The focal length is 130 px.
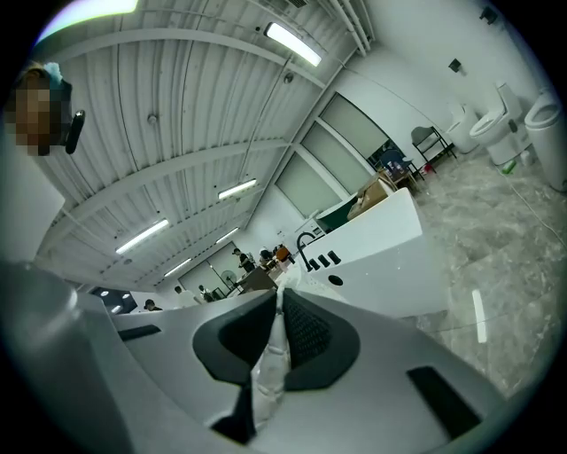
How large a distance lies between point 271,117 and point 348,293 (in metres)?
3.236

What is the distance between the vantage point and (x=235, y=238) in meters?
5.757

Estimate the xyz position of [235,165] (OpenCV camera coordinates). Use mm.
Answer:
(-1154, -1403, 2975)

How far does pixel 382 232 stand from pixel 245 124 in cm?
275.2

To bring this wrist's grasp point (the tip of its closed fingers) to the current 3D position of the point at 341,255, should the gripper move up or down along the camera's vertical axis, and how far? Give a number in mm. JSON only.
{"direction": "down", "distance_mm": 167}

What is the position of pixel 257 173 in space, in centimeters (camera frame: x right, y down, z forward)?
(-81.6, -159.1, 404.6)

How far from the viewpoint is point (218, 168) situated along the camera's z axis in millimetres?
2656

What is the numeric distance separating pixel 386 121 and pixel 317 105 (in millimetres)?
1644

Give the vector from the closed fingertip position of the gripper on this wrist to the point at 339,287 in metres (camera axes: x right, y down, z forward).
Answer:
(0.412, 0.406, 0.759)

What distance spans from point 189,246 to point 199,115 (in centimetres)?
442.9

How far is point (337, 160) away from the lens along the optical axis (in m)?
3.177

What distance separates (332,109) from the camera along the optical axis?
254.3 centimetres

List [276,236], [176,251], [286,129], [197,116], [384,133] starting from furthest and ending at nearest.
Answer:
[276,236] > [176,251] > [286,129] > [384,133] > [197,116]

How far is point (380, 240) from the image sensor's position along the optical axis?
2.062 feet

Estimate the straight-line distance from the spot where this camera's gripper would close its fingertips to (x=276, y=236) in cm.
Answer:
586.5

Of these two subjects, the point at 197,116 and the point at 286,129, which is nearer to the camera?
the point at 197,116

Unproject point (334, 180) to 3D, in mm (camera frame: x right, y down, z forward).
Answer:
(1380, -1166, 3390)

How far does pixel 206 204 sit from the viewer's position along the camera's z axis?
3397mm

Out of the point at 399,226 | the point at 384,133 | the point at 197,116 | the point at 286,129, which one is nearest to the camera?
the point at 399,226

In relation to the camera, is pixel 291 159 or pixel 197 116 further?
pixel 291 159

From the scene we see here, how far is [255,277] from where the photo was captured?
2.771m

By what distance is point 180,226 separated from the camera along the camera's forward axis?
3055 mm

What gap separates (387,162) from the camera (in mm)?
2149

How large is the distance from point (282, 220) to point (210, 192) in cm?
300.9

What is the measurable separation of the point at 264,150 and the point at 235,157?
0.915 metres

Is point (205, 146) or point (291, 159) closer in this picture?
point (205, 146)

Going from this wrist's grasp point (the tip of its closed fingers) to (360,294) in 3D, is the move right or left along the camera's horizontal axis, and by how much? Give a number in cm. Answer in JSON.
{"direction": "right", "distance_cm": 52.4}
